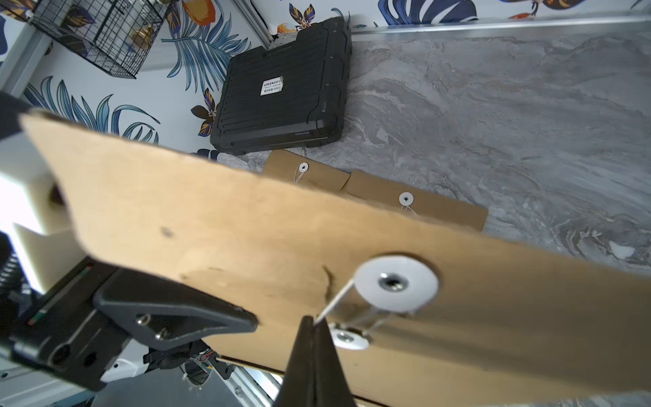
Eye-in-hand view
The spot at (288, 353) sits 6.7 in from the camera.
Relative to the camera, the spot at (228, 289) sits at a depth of 4.4 in.
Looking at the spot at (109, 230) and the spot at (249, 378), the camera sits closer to the spot at (109, 230).
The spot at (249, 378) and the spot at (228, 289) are 18.0 in apart.
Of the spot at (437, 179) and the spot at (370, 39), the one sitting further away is the spot at (370, 39).
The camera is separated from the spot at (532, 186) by 13.6 in.
